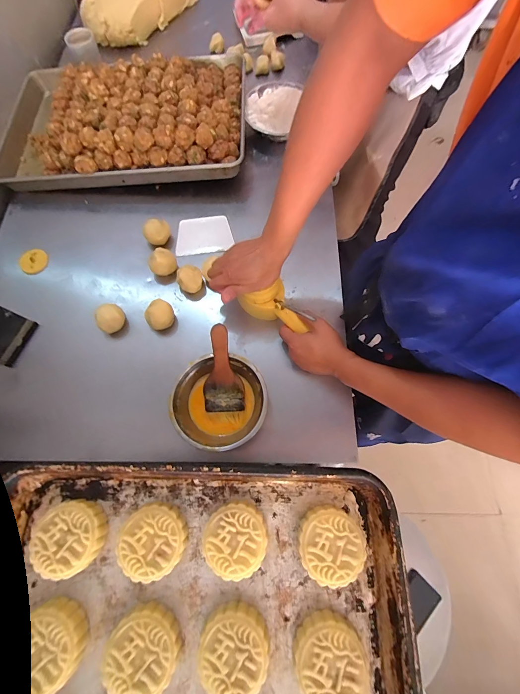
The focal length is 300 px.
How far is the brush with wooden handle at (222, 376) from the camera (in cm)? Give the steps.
Edges: (224, 325), (223, 412)
Physical size: about 15.7 cm
Size in the image = sqrt((224 - 223)^2 + (412 - 325)^2) = 87 px
Depth = focal length * physical size / size in the image = 300 * 15.7 / 87 = 54.1 cm
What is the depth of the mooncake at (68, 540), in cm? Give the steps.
Edges: (68, 500), (68, 578)
Physical size: about 8.2 cm
Size in the image = 578 - 500 = 78 px
Depth = focal length * physical size / size in the image = 300 * 8.2 / 78 = 31.5 cm
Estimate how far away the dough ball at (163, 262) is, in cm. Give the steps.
Edges: (163, 247), (163, 277)
Physical size: about 6.4 cm
Size in the image = 277 - 247 = 30 px
Depth = focal length * physical size / size in the image = 300 * 6.4 / 30 = 64.0 cm
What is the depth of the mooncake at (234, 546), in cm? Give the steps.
Edges: (235, 501), (235, 581)
Physical size: about 8.4 cm
Size in the image = 581 - 501 = 80 px
Depth = focal length * physical size / size in the image = 300 * 8.4 / 80 = 31.5 cm
